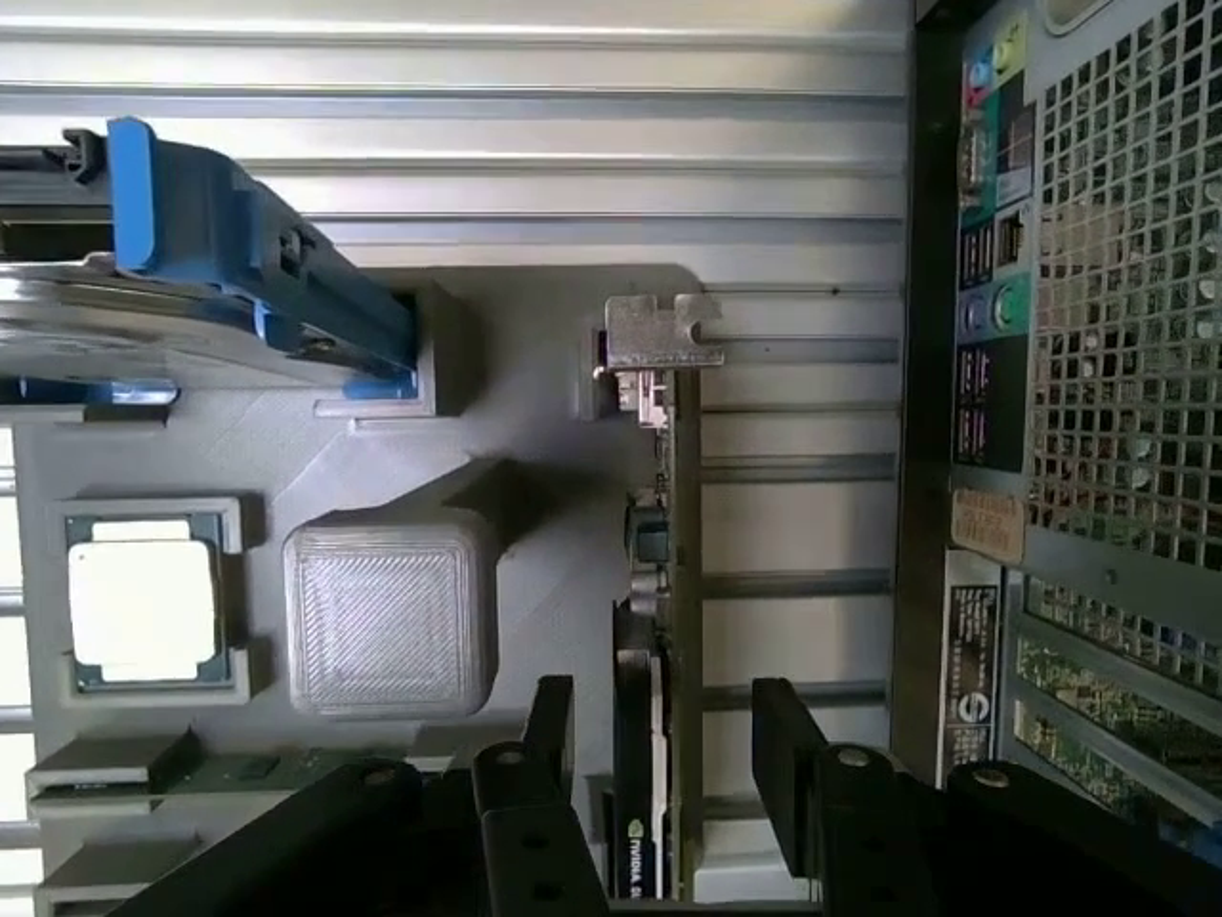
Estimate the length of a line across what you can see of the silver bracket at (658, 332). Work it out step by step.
Real size ≈ 1.5 cm
Opposite edges: (606, 332), (699, 332)
Apparent size = 699 - 606 = 93 px
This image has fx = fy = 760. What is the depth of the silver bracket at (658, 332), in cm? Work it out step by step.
Distance = focal length * real size / apparent size = 760 * 1.5 / 93 = 12.3 cm
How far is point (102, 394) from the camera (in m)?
0.227
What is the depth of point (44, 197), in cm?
8.8
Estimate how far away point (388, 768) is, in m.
0.106
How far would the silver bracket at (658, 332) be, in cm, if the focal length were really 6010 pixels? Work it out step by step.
Distance = focal length * real size / apparent size = 6010 * 1.5 / 93 = 96.9 cm
